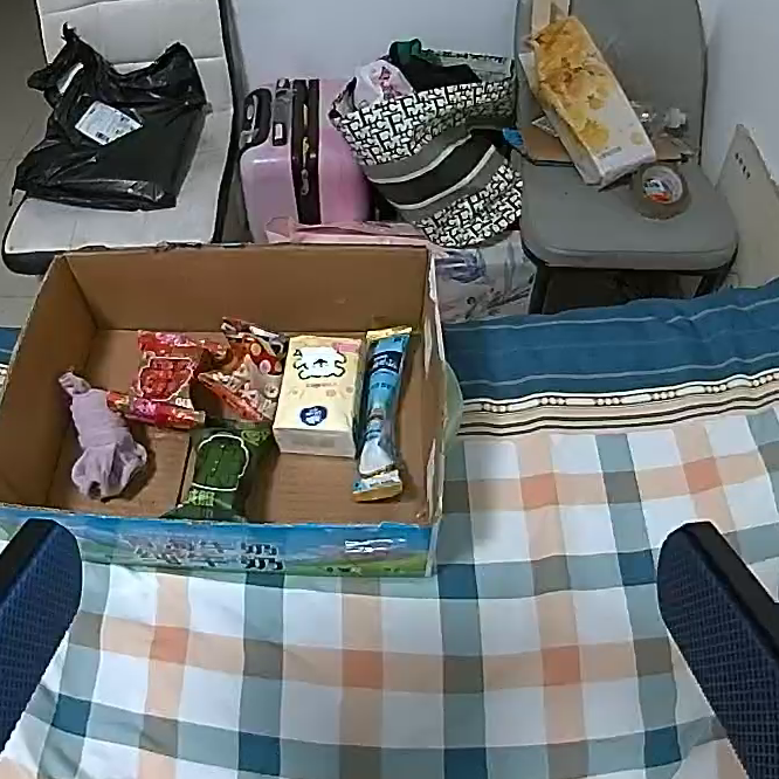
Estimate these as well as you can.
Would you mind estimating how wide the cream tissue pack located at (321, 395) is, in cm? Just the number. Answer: 6.3
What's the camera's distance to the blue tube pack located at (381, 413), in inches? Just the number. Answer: 22.8
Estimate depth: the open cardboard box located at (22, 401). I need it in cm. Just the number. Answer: 53.5
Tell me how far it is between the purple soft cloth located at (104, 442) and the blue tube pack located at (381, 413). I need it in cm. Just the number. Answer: 22.6
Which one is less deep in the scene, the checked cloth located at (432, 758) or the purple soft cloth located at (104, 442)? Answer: checked cloth
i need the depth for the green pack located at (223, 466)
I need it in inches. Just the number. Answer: 21.1
